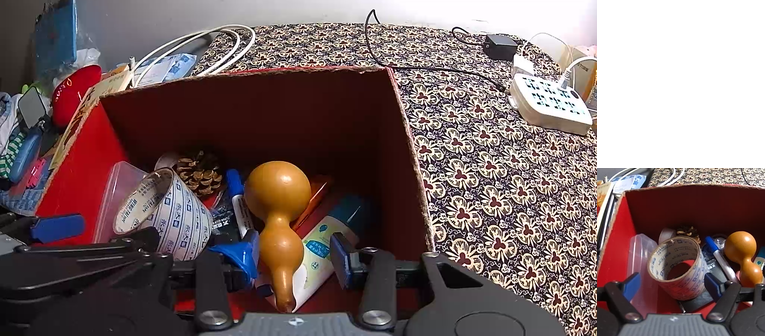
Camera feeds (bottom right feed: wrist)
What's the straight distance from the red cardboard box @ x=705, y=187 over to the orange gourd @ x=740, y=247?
About 10.9 centimeters
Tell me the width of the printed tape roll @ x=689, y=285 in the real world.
About 9.9 centimeters
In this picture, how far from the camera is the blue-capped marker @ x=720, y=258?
About 23.4 centimeters
